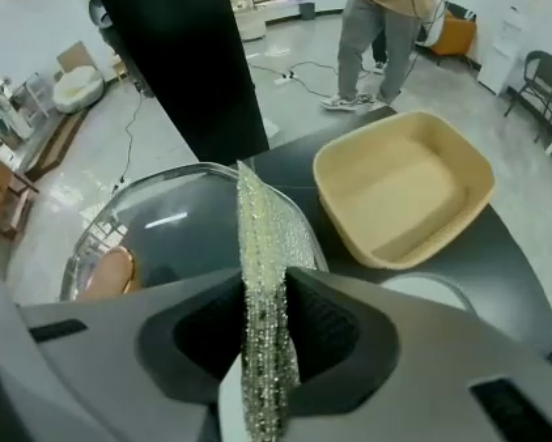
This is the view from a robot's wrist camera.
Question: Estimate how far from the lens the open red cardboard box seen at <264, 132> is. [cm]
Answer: Open red cardboard box not visible

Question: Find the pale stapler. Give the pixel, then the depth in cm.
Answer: Not in the image

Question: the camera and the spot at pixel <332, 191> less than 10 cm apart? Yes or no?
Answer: No

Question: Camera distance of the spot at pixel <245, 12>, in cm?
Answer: 181.6 cm

